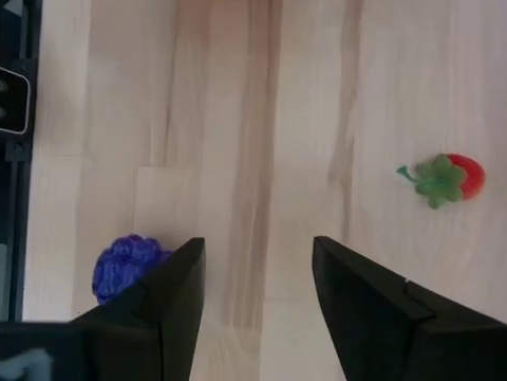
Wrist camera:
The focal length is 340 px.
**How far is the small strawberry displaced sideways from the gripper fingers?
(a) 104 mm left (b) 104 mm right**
(b) 104 mm right

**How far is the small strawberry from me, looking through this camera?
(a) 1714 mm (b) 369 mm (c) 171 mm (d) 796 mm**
(c) 171 mm

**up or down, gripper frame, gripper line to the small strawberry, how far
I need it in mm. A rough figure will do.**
1 mm up

